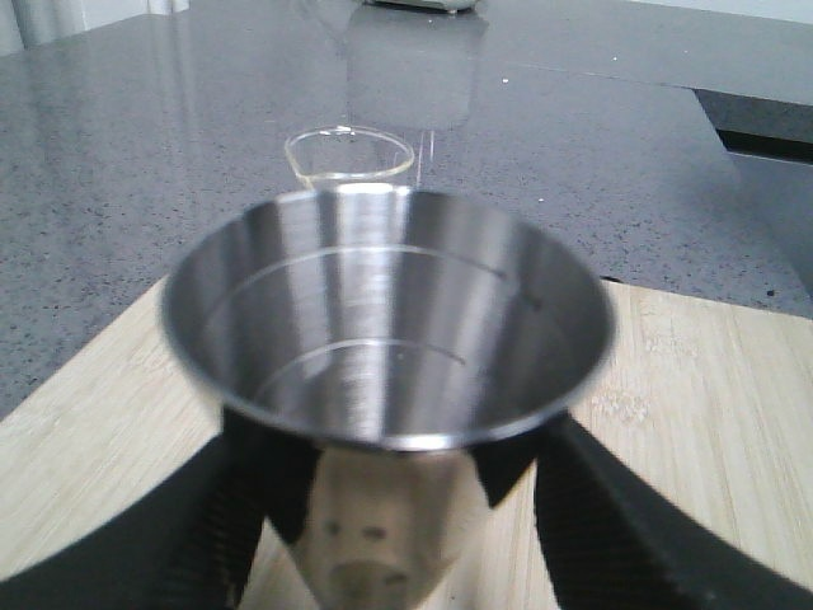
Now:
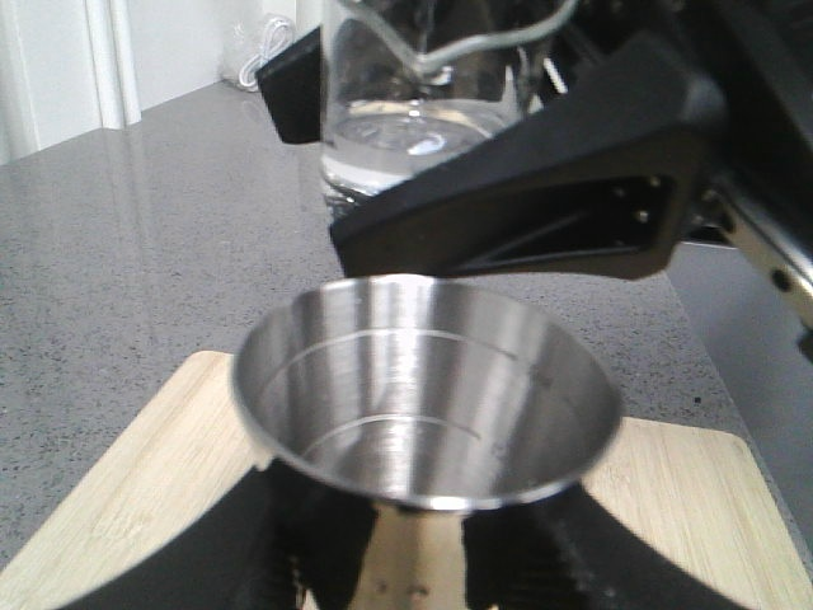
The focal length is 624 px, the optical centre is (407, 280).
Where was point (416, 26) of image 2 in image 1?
out of view
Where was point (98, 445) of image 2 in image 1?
[139, 292]
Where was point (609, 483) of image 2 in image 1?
[673, 356]
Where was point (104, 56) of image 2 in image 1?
out of view
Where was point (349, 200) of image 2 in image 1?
moved
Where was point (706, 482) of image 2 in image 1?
[782, 362]
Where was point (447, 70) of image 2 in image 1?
out of view
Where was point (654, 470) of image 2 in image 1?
[724, 348]
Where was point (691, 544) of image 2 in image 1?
[763, 418]
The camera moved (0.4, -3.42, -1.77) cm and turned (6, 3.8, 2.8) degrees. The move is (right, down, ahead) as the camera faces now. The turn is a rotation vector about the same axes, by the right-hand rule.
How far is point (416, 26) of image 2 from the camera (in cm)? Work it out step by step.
In image 1: out of view, so can't triangulate
Depth by eye ≈ 10.7 cm
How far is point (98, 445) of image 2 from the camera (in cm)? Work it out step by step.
In image 1: (139, 292)
Lens distortion: small
With the camera's turn undone = (139, 292) rotated by (-6, -3.8, -2.8) degrees = (88, 374)
Shift in y = 374 - 445 = -71 px
Pixels from centre = 374 - 280 = 94 px
Depth = (focal length * move down - pixels from centre * move ahead) / shift = (624 * (-3.42) - 94 * (-1.77)) / (-71) = (-2134.08 - (-166.38)) / (-71) = -1967.7 / (-71) = 27.7 cm
